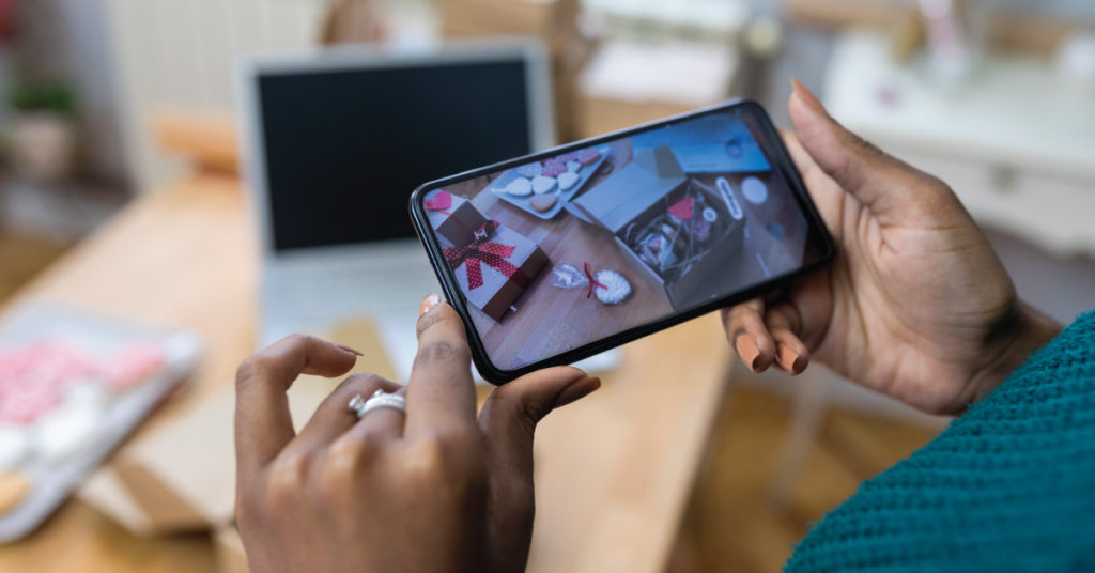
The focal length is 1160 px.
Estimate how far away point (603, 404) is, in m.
0.757
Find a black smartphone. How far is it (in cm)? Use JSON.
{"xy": [618, 234], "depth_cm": 49.6}
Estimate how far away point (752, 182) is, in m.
0.539
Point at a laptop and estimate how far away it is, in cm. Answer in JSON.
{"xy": [371, 172], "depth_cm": 82.7}
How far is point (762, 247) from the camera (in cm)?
53.4
